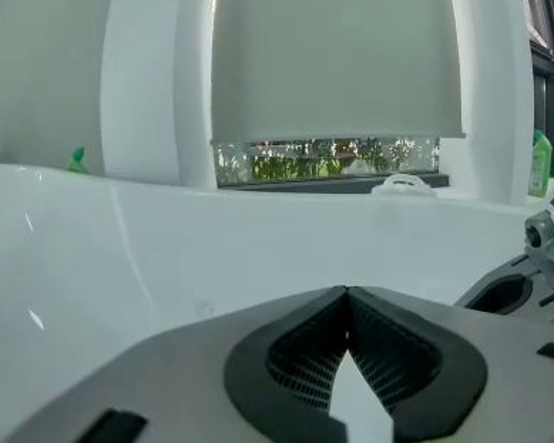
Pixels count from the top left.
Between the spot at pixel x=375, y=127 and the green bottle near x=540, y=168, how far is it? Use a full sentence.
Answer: As the crow flies, the green bottle near x=540, y=168 to the spot at pixel x=375, y=127 is 0.581 m.
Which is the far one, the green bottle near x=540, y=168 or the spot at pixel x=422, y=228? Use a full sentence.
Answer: Of the green bottle near x=540, y=168 and the spot at pixel x=422, y=228, the more remote from the camera is the green bottle near x=540, y=168.
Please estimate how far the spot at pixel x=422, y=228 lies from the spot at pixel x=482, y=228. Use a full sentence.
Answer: distance from the spot at pixel x=422, y=228 to the spot at pixel x=482, y=228 is roughly 0.093 m
